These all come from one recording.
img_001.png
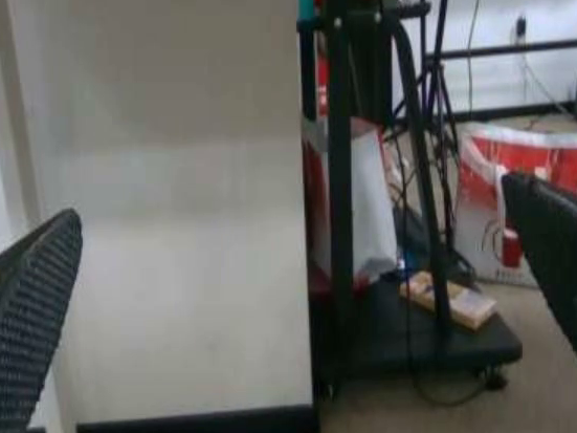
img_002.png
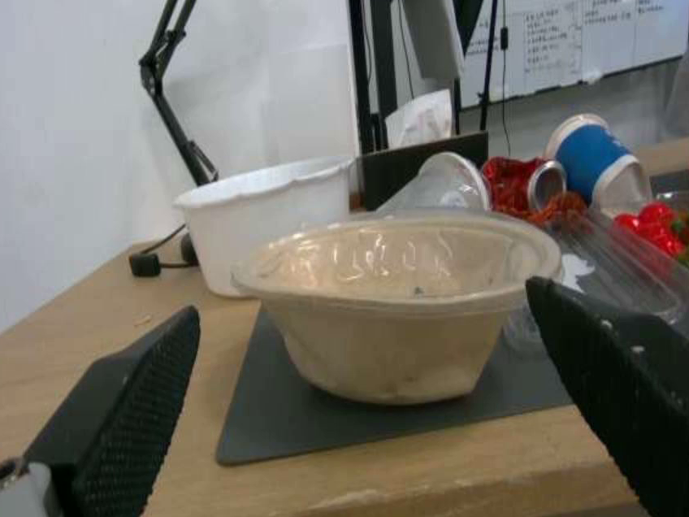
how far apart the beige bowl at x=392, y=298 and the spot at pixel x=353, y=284 12.2 centimeters
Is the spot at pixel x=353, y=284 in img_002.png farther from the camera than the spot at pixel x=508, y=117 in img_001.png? No
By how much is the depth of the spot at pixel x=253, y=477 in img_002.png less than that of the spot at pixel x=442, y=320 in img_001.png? 88.1 centimeters
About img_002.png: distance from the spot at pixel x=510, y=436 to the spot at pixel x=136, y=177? 78.6 centimeters
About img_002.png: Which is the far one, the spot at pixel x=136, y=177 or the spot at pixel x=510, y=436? The spot at pixel x=136, y=177
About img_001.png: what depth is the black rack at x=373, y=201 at 111.2 centimeters
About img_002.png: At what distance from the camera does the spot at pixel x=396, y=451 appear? 20.6 centimeters
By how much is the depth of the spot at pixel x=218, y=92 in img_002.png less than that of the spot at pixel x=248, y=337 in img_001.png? 15.8 centimeters
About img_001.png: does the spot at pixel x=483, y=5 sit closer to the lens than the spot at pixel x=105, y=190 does No
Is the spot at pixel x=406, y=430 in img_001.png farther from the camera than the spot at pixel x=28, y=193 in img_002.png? Yes
